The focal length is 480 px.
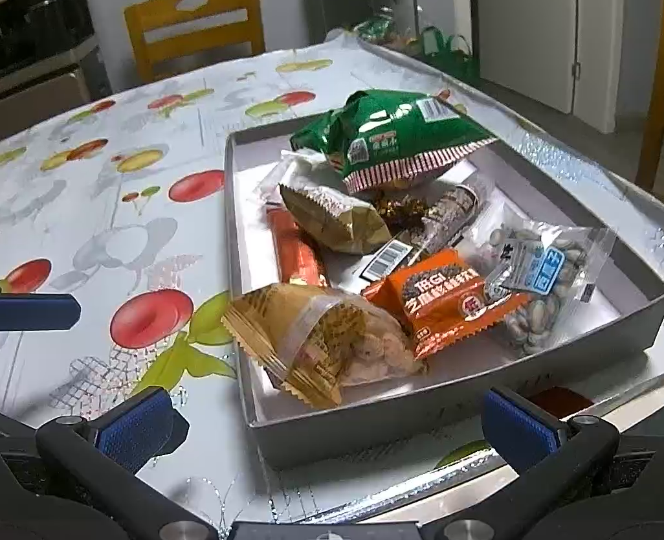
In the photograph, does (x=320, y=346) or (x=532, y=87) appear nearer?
(x=320, y=346)

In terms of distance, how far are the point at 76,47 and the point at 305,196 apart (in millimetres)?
1235

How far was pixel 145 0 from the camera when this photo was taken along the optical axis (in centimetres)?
123.4

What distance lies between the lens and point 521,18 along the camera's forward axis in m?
2.325

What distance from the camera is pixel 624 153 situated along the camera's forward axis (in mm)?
1910

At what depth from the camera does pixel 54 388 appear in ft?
0.781

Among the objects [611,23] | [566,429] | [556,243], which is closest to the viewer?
[566,429]

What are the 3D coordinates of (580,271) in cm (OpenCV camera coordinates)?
(11.7, 0.1, 20.7)

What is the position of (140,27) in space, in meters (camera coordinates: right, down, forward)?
(-0.587, -0.747, 1.266)

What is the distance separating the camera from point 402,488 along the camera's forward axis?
0.549 feet

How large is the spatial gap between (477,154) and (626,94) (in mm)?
2342

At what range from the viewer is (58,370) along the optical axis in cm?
25.0

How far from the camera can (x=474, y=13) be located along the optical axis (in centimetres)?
261.0

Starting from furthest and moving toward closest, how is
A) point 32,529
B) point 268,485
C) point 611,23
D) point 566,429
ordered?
point 611,23
point 268,485
point 566,429
point 32,529

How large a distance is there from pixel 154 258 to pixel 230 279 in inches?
3.11

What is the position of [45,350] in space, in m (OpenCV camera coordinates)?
(-0.182, 0.051, 0.265)

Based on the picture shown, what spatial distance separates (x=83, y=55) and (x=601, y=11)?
2.203 m

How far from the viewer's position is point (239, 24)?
1.323m

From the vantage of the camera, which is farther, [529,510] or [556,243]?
[556,243]

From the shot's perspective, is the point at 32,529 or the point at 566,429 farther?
the point at 566,429

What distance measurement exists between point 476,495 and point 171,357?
17.0 centimetres

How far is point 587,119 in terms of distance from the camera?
221.6 cm

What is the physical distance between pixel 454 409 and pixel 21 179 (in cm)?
59.4
